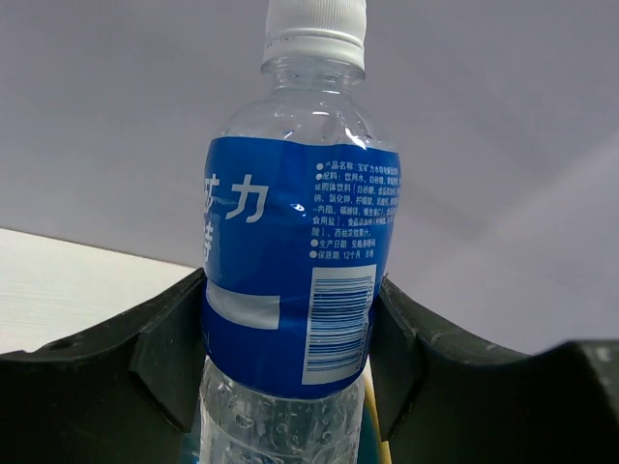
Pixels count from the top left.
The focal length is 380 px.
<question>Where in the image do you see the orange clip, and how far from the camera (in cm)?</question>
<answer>not found</answer>
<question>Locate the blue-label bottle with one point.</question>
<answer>column 290, row 280</answer>
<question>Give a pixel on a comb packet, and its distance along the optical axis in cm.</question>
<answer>no comb packet in view</answer>
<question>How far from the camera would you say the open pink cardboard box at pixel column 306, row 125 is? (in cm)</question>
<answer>no open pink cardboard box in this image</answer>
